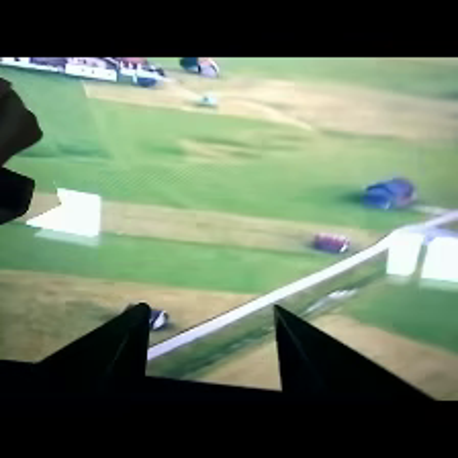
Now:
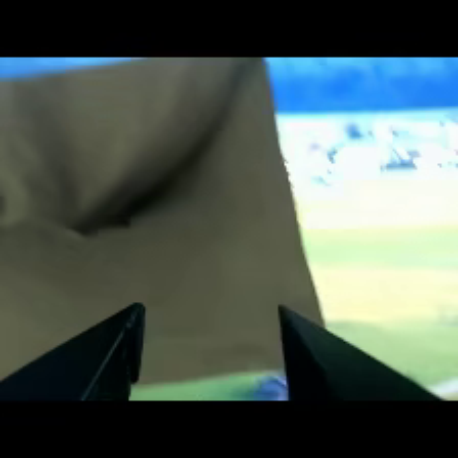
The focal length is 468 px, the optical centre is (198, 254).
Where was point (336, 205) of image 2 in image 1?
out of view
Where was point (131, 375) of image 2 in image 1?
on the gripper
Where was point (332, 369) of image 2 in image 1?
on the gripper
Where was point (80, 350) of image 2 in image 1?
on the gripper
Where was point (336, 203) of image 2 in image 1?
out of view
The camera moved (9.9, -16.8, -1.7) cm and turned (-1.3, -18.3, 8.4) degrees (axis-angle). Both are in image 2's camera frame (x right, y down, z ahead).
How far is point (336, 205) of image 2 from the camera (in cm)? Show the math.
Match in image 1: out of view, so can't triangulate
Depth by eye ≈ 30.3 cm
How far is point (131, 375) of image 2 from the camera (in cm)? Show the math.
Match in image 1: it moves with the camera, so can't triangulate
Depth by eye ≈ 15.2 cm
